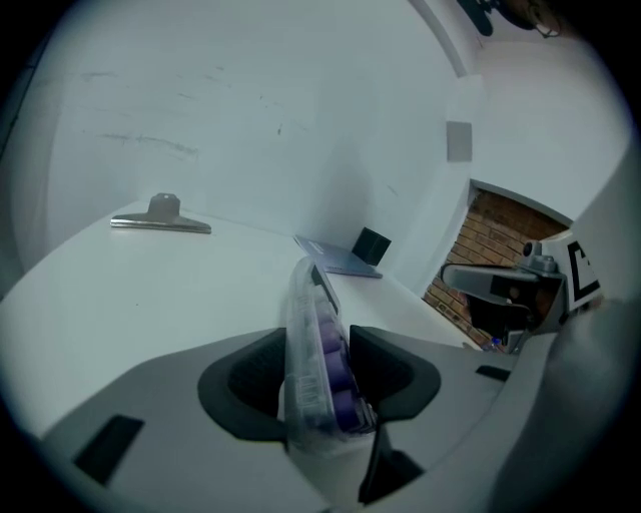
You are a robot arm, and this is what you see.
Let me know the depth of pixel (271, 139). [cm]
30.8 centimeters
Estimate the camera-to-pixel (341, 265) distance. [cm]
41.4 centimeters
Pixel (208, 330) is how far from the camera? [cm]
11.5 centimeters
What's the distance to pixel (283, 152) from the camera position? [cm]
33.7 centimeters
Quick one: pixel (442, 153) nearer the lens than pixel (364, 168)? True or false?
False
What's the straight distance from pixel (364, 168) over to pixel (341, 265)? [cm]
34.2 centimeters
